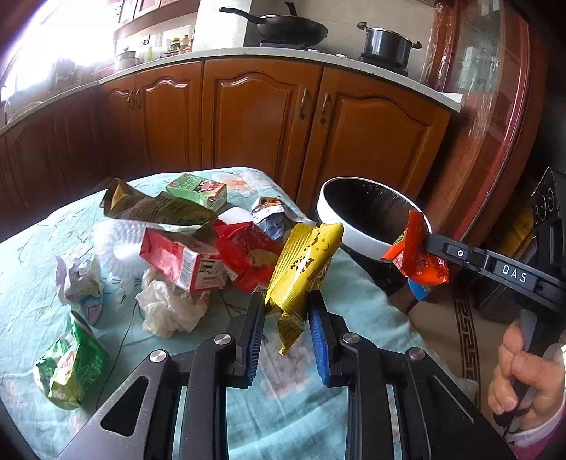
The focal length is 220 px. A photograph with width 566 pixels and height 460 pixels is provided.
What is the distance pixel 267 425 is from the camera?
0.125 m

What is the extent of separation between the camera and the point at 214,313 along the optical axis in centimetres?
19.8

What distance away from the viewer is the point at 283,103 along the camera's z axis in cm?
70.0

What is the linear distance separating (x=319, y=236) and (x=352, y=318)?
133 mm

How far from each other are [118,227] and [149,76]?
103.2 centimetres

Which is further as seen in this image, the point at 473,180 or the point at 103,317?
the point at 473,180

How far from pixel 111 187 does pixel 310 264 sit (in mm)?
179

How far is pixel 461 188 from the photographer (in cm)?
56.9

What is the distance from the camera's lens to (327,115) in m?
0.691

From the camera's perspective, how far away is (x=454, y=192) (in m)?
0.609

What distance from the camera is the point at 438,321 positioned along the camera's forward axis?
85.9 centimetres

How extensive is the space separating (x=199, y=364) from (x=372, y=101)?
0.820 metres

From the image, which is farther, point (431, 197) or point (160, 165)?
point (160, 165)

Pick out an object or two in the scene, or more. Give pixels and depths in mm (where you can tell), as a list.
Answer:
- bin (353,241): 325 mm
- small green juice box (198,189): 328 mm
- red-and-white drink carton (184,258): 161 mm
- crushed green packet (71,364)
- table (32,304)
- yellow snack wrapper (302,262): 110 mm

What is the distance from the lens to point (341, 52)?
0.795 meters

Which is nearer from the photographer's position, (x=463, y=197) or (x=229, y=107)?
(x=463, y=197)

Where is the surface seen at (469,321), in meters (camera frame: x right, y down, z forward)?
(1.003, 0.448, 0.855)

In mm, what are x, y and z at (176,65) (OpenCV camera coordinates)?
(-475, -749, 644)
